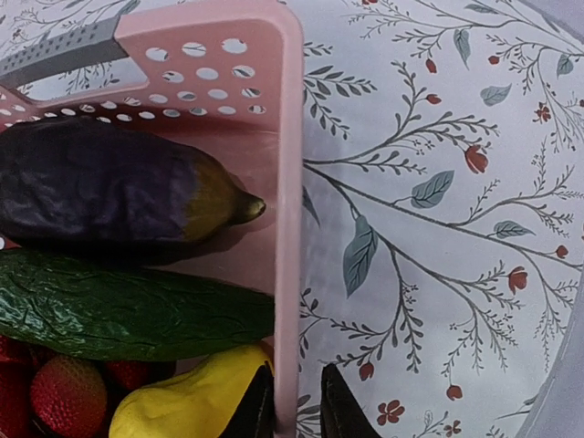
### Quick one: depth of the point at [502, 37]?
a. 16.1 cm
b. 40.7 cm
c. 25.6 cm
a.

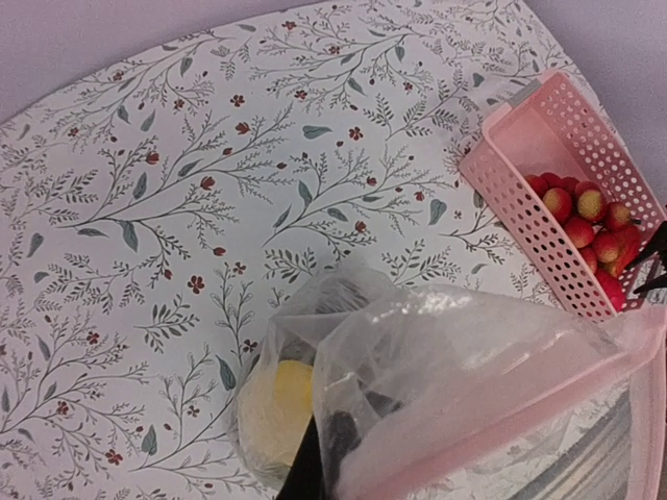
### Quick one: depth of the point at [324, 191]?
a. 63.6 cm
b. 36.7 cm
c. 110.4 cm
b.

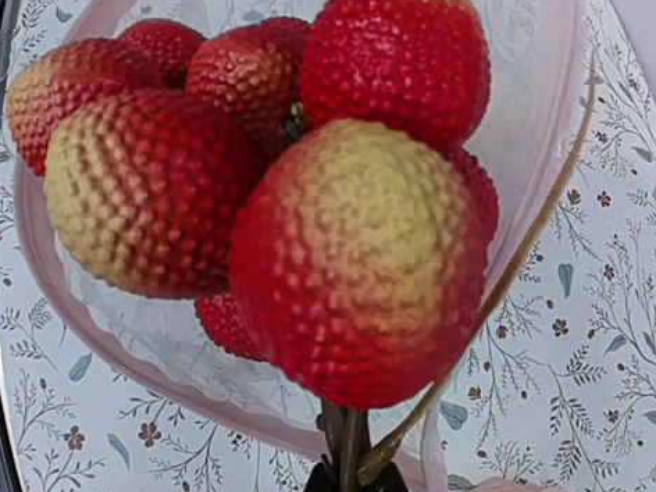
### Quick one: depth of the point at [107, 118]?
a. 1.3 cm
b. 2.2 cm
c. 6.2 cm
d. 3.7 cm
c.

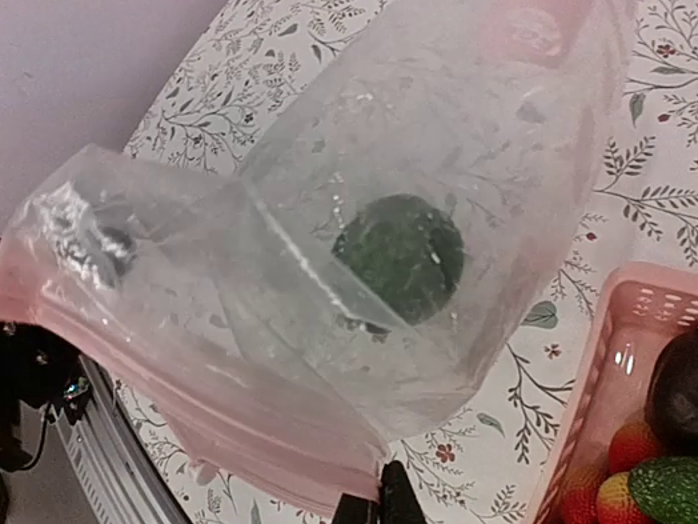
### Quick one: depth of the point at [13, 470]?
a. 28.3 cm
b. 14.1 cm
b.

